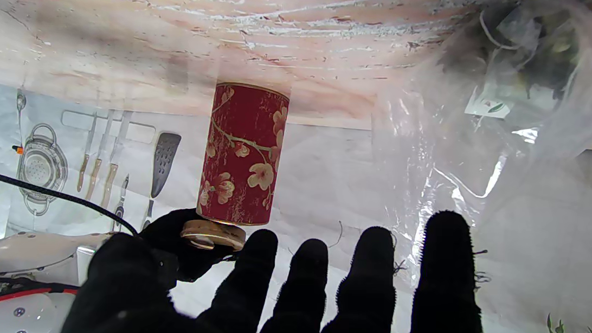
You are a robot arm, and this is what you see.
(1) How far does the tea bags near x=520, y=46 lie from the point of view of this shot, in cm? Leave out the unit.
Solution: 13.7
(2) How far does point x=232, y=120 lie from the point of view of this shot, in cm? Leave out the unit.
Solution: 35.1
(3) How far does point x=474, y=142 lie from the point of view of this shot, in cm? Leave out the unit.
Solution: 16.4
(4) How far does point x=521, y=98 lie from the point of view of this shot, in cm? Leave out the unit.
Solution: 14.4
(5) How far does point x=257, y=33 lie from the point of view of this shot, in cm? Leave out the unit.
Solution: 22.3
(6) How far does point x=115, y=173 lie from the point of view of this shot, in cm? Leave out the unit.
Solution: 78.2
